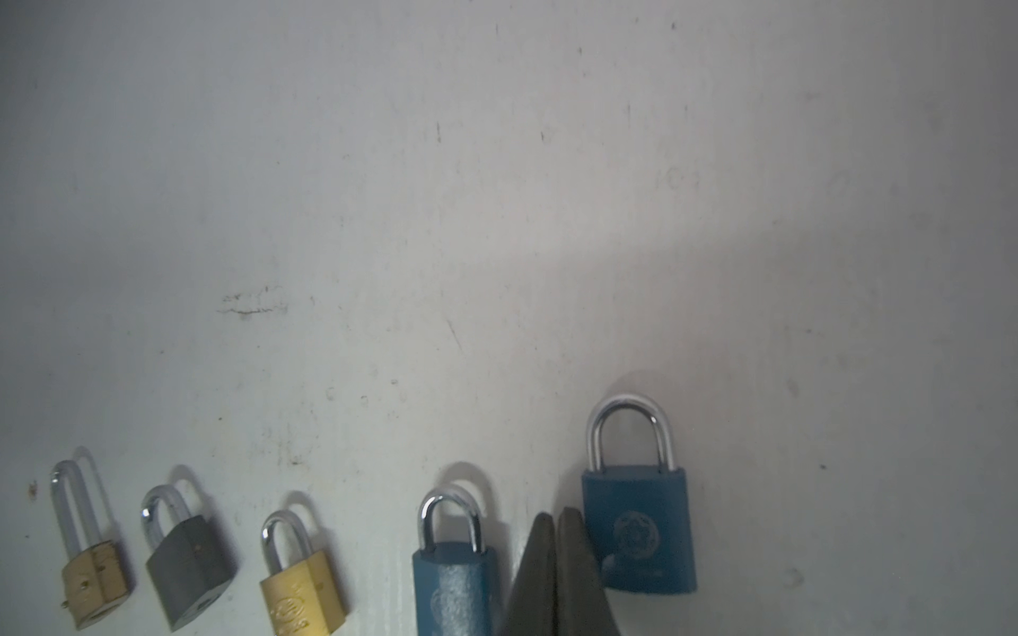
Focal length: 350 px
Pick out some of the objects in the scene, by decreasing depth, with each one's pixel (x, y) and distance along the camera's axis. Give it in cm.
dark gray padlock: [188, 568]; 13.6 cm
yellow brass padlock: [302, 599]; 11.8 cm
blue padlock: [456, 583]; 9.9 cm
blue padlock: [637, 518]; 8.5 cm

